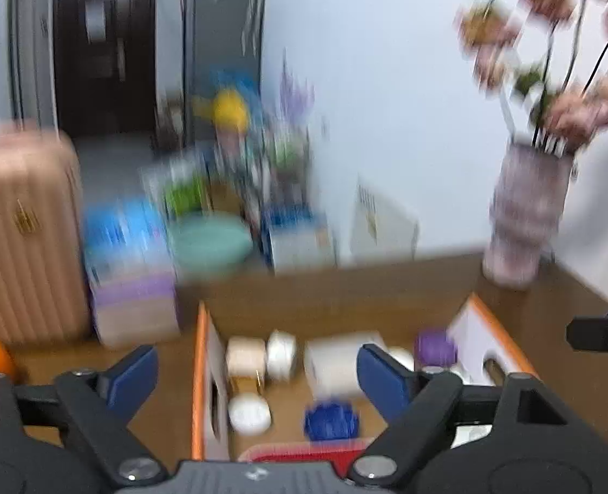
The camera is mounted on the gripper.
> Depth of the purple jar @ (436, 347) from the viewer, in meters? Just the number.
0.462
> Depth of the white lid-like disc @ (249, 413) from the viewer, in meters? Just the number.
0.367
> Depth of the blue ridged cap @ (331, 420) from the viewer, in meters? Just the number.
0.357
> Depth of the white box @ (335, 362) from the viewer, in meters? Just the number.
0.404
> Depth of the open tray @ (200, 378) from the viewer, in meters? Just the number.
0.325
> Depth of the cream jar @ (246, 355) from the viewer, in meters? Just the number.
0.409
